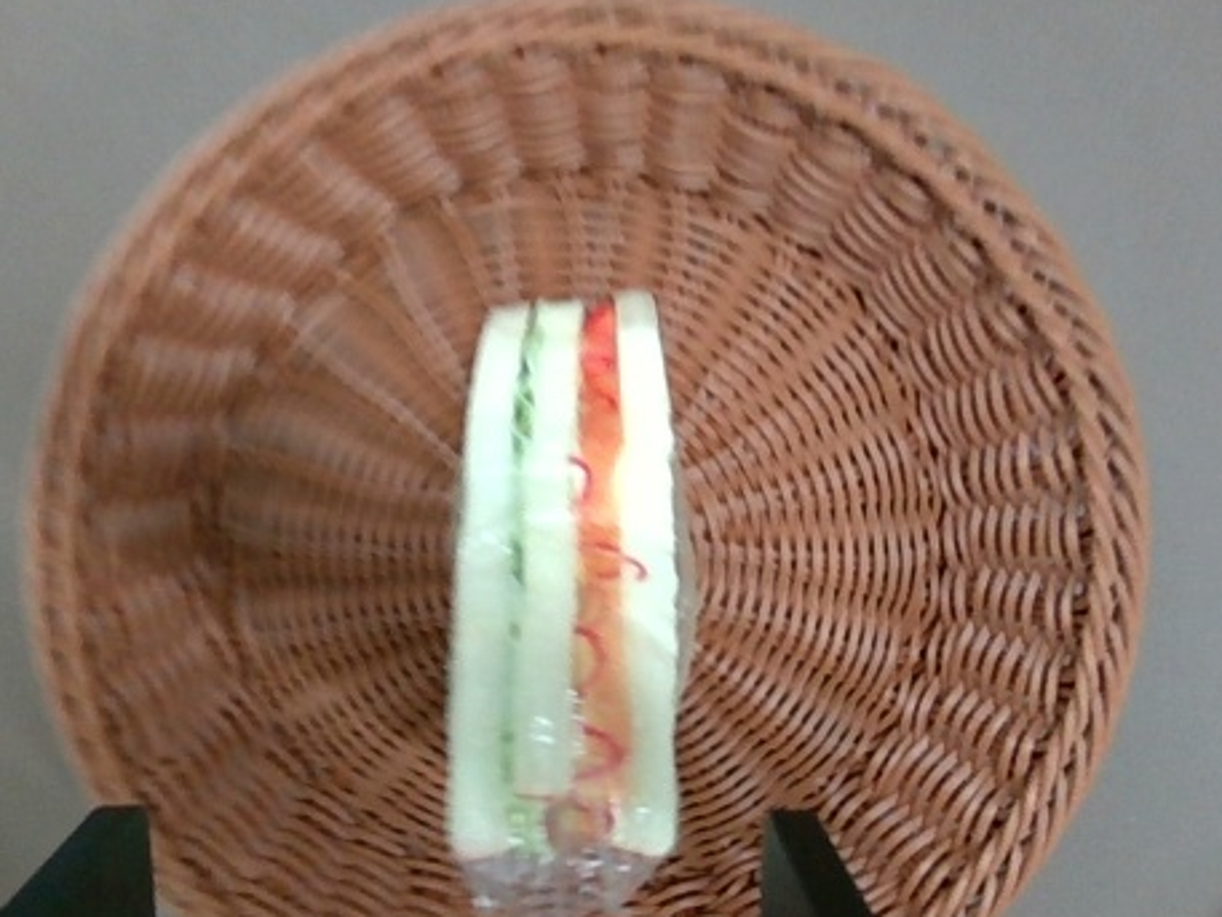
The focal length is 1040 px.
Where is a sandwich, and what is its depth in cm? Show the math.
Pixel: (568, 602)
Edges: (453, 608), (680, 608)
Apparent span = 680 - 453 = 227 px
Actual span ≈ 4.7 cm
Distance from the camera = focal length × actual span / apparent span = 1040 × 4.7 / 227 = 21.5 cm
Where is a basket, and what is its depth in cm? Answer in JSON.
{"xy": [215, 453], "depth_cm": 30.8}
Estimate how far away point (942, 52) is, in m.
0.309
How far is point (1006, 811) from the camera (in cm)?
27.8
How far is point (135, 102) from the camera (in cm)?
30.9
